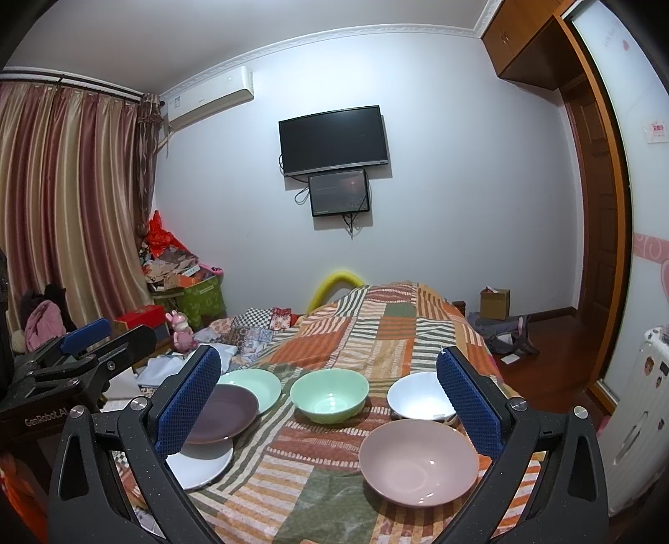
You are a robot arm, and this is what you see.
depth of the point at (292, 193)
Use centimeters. 179.7 cm
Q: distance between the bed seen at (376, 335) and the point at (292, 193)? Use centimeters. 137.1 cm
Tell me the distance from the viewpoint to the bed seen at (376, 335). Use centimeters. 74.6 cm
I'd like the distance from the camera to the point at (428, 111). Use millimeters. 1467 mm
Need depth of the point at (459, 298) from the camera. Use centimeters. 175.0 cm
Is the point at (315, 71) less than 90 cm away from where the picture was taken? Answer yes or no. no
